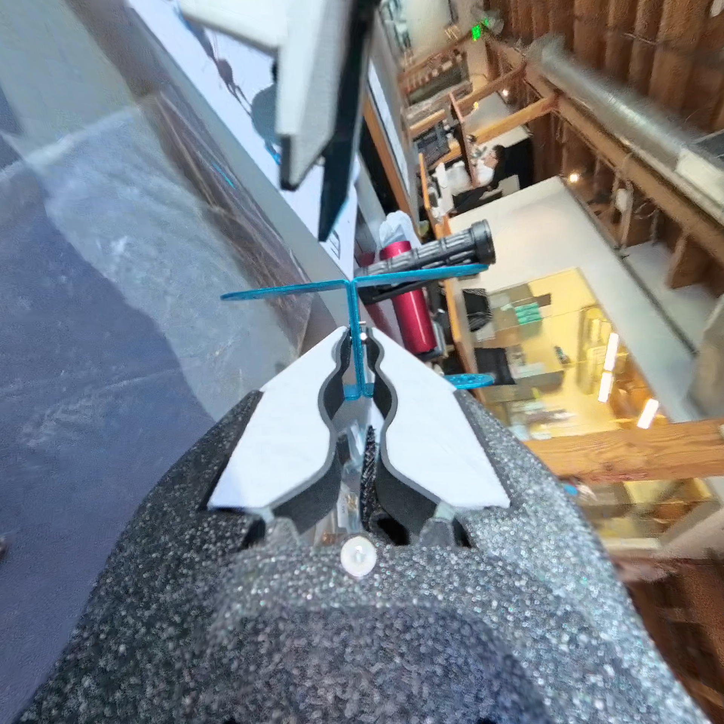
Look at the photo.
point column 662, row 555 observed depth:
477.5 cm.
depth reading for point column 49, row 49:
14.1 cm.
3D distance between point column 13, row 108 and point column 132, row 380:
11.9 cm.
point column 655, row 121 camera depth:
307.5 cm.
